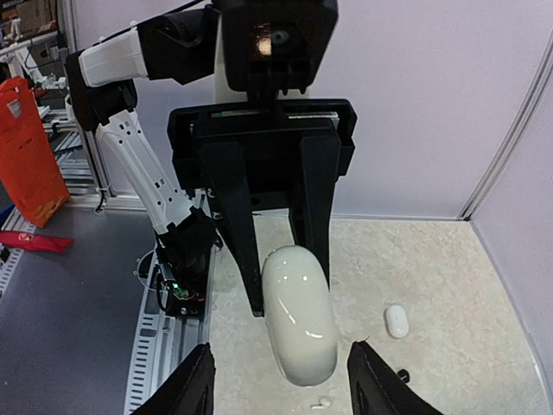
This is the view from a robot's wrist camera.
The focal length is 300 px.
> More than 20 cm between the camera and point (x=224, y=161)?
nope
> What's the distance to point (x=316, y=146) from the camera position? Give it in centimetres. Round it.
13 cm
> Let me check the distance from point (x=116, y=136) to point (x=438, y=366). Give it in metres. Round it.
0.67 m
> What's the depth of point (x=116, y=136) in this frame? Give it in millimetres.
371 mm
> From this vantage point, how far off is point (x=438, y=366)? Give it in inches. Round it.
17 in
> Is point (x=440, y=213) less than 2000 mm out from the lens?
yep
